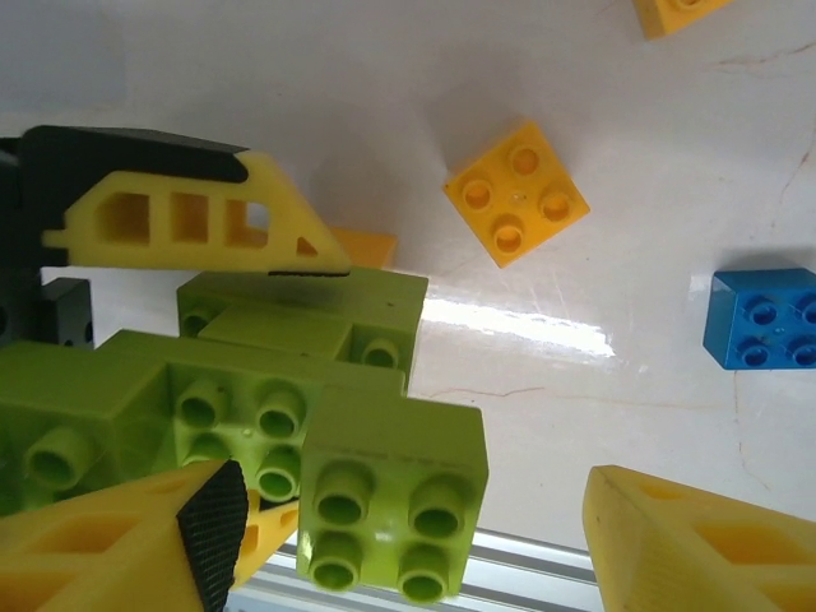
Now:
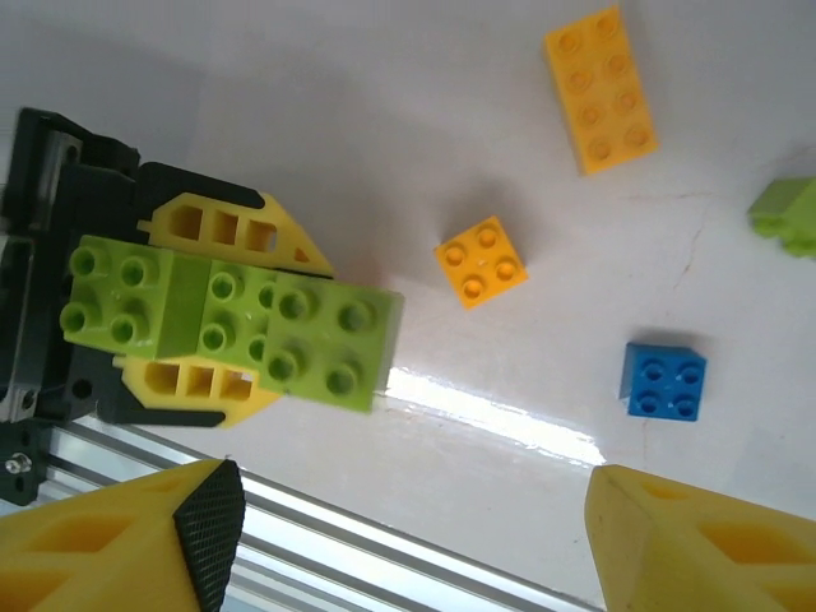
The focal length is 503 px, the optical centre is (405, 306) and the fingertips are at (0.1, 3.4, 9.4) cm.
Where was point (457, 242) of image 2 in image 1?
[479, 171]
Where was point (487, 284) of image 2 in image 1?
[529, 228]
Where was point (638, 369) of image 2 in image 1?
[739, 310]
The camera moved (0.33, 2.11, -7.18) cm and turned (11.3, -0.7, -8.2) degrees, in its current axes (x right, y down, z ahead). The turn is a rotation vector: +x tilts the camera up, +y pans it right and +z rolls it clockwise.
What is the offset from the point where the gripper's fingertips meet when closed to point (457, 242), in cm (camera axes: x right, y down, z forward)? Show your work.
In image 1: (479, 171)
Lens distortion: small
With the camera's turn undone = (479, 171) rotated by (-11.3, 0.7, 8.2) degrees = (494, 285)
Disparity in y = 285 - 242 = 43 px
Pixels from centre = 285 - 306 = -21 px
Depth = (focal length * move down - pixels from centre * move ahead) / disparity = (503 * 2.11 - (-21) * (-7.18)) / 43 = (1061.33 - 150.78) / 43 = 910.55 / 43 = 21.2 cm
Right of the camera = (x - centre x) * depth / focal length = (457 - 405) * 21.2 / 503 = 2.2 cm
Down from the camera = (y - centre y) * depth / focal length = (242 - 306) * 21.2 / 503 = -2.7 cm
Offset = (right, down, depth) - fingertips = (2.2, -2.7, 21.2) - (0.1, 3.4, 9.4) = (2.1, -6.1, 11.8) cm
Between the fingers? no
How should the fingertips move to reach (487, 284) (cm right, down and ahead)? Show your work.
In image 1: (529, 228)
Lens distortion: small
With the camera's turn undone = (529, 228) rotated by (-11.3, 0.7, 8.2) degrees = (537, 346)
Disparity in y = 346 - 284 = 62 px
Pixels from centre = 346 - 306 = 40 px
Depth = (focal length * move down - pixels from centre * move ahead) / disparity = (503 * 2.11 - 40 * (-7.18)) / 62 = (1061.33 - (-287.2)) / 62 = 1348.53 / 62 = 21.8 cm
Right of the camera = (x - centre x) * depth / focal length = (487 - 405) * 21.8 / 503 = 3.6 cm
Down from the camera = (y - centre y) * depth / focal length = (284 - 306) * 21.8 / 503 = -1.0 cm
Offset = (right, down, depth) - fingertips = (3.6, -1.0, 21.8) - (0.1, 3.4, 9.4) = (3.5, -4.4, 12.4) cm
Between the fingers? no
